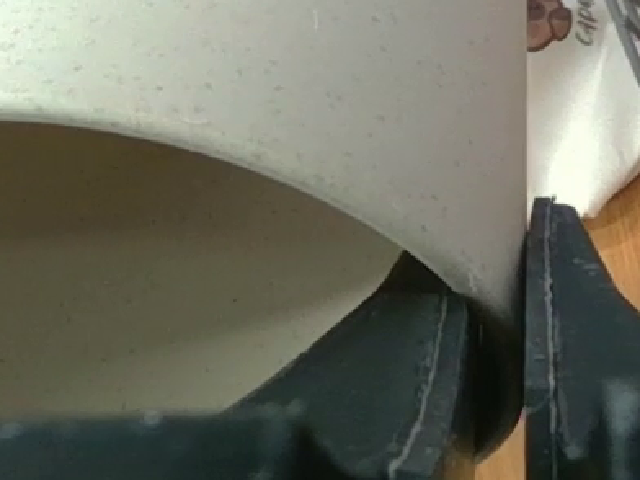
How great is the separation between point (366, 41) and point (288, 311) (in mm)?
60

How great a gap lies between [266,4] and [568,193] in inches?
17.62

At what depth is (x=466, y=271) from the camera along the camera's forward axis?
0.106 meters

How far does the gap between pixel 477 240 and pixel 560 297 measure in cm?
1.1

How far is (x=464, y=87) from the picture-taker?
119 mm

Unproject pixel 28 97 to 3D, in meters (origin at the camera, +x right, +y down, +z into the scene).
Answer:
(-0.025, -0.013, 0.096)

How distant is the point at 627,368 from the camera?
0.281ft

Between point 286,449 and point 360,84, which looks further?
point 360,84

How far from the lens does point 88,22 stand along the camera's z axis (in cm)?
10.4

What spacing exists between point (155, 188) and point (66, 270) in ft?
0.061

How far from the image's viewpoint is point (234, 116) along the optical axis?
0.098 m

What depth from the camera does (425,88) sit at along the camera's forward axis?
0.371 ft

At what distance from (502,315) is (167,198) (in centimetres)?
7.3

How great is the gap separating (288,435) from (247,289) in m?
0.126

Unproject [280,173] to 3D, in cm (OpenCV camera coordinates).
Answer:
(-0.3, -0.6, 9.8)

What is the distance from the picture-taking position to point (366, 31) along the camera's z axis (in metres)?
0.112

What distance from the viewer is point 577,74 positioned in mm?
541

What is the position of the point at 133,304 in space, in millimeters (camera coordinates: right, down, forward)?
(-26, 9, 160)

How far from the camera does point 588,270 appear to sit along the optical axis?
0.111m
